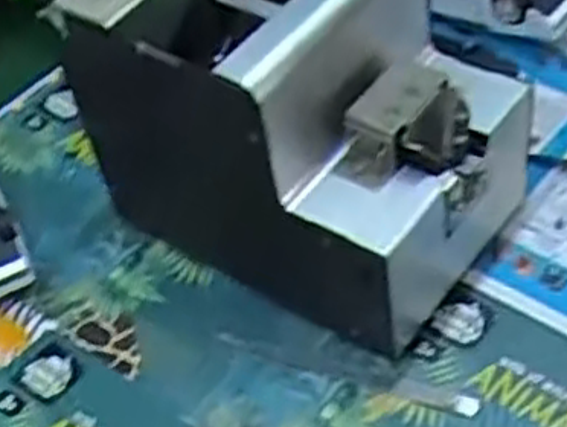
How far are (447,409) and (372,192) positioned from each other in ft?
0.344

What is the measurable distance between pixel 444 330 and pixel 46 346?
0.654ft

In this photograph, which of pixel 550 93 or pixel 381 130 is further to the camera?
pixel 550 93

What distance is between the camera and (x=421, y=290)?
0.521m

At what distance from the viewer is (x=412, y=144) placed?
1.419 ft

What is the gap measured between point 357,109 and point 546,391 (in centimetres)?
15.3

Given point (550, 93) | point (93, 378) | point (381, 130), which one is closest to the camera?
point (381, 130)

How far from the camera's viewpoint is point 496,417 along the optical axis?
1.456 feet

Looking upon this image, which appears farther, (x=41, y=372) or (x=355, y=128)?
(x=41, y=372)

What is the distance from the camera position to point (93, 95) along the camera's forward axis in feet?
1.580

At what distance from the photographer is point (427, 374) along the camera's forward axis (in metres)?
0.466

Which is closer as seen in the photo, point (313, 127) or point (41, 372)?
point (313, 127)

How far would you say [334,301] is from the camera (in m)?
0.467

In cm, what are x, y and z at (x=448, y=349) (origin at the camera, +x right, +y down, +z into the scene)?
(7.9, 6.5, 47.6)

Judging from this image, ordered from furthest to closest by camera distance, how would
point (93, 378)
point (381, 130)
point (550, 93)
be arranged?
point (550, 93) > point (93, 378) > point (381, 130)

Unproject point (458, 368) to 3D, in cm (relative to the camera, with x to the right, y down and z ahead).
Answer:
(8.2, 7.2, 46.8)

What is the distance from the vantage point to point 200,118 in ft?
1.430

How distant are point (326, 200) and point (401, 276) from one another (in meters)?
0.096

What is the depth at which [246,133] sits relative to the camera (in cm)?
41.8

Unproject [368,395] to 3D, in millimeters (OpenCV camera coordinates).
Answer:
(39, 84, 462)

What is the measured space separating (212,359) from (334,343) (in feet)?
0.197

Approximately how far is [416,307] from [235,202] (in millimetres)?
126

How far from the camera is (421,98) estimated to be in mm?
440
